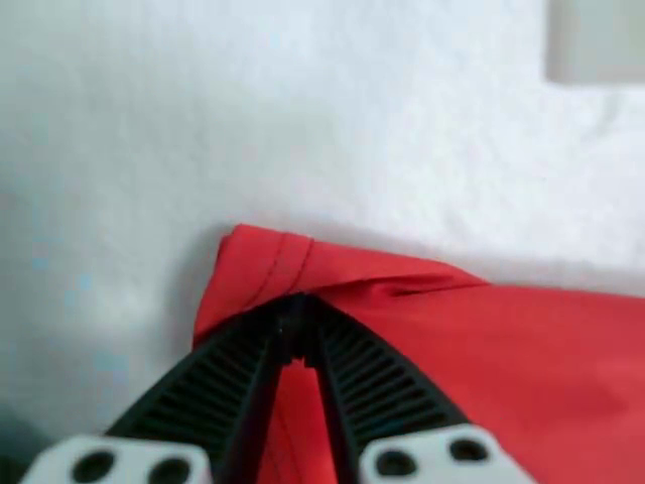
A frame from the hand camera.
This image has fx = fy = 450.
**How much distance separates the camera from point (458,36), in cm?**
12.9 centimeters

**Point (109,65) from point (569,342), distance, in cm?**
16.4 centimeters

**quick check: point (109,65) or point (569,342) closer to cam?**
point (109,65)

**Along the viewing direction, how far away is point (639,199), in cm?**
14.9 centimeters

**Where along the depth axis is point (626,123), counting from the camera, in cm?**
14.0 centimeters

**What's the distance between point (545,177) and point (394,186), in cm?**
4.8 centimeters

